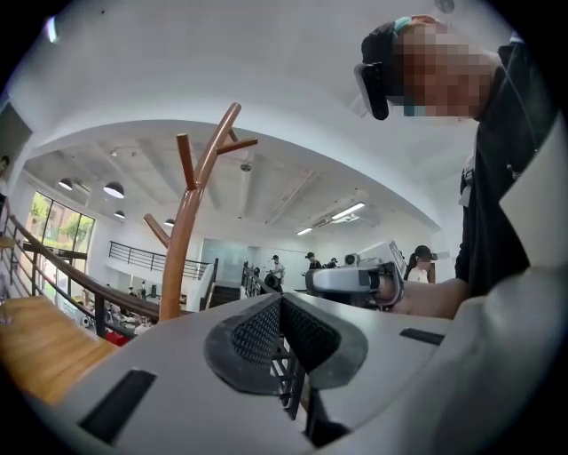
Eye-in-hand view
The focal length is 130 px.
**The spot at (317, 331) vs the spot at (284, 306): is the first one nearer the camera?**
yes

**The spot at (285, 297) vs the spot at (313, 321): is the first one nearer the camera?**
no

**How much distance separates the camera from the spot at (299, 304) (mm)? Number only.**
89

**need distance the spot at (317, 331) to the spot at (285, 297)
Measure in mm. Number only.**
37

